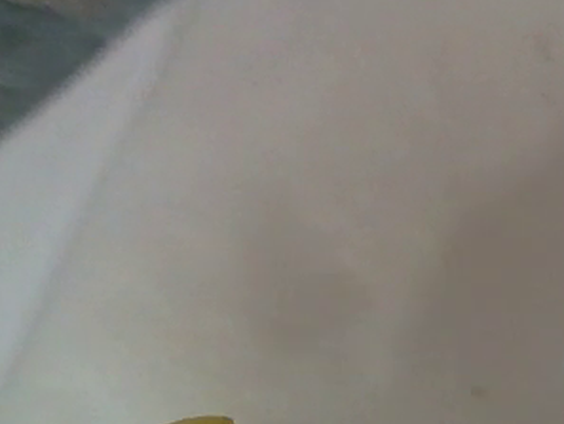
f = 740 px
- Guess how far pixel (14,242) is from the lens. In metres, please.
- 0.152 metres.
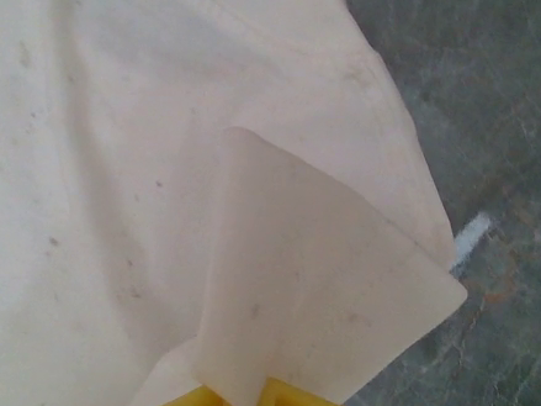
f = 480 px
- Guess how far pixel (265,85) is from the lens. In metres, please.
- 0.209 metres.
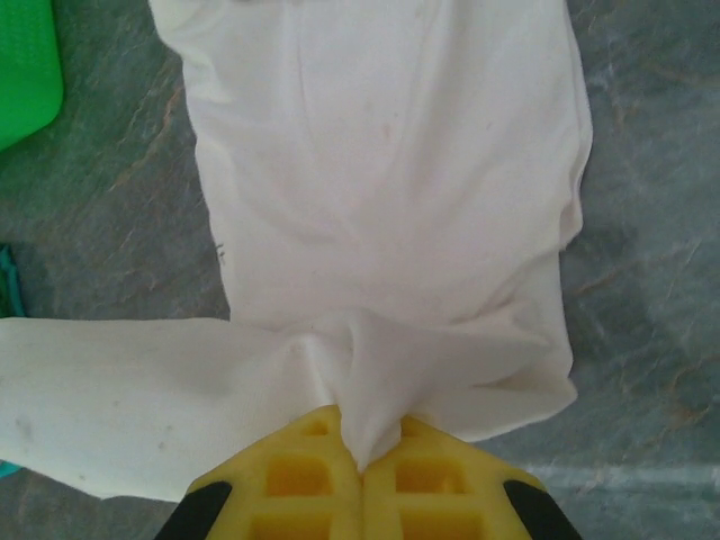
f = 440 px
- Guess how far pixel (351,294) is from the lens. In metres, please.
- 0.274 metres.
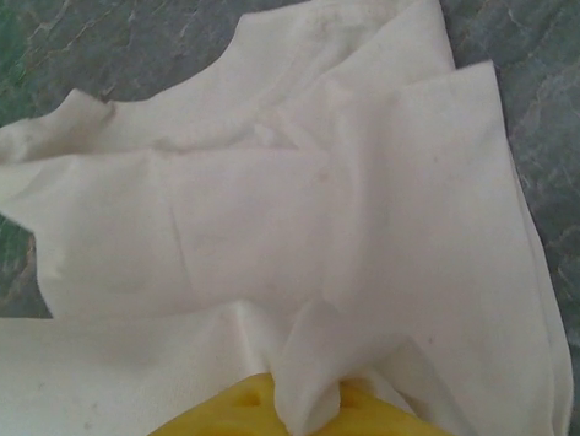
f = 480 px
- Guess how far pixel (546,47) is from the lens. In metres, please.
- 0.171 metres.
